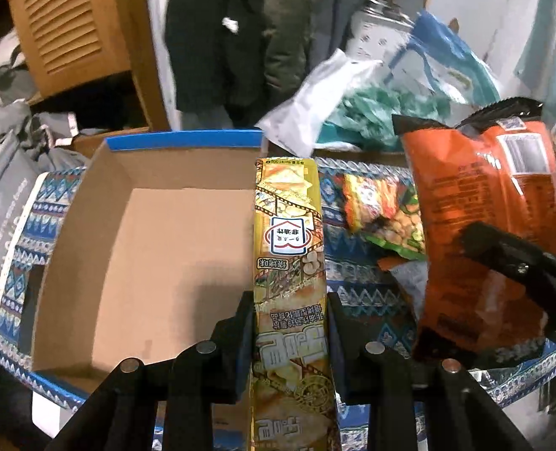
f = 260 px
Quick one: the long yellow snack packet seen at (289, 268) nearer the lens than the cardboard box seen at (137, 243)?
Yes.
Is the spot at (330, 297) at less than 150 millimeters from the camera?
Yes.
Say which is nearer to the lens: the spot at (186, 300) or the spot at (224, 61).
The spot at (186, 300).
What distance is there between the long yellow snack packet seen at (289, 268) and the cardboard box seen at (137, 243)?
Approximately 292 millimeters.
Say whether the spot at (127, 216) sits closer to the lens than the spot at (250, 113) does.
Yes.
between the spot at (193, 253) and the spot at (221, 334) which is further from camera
The spot at (193, 253).
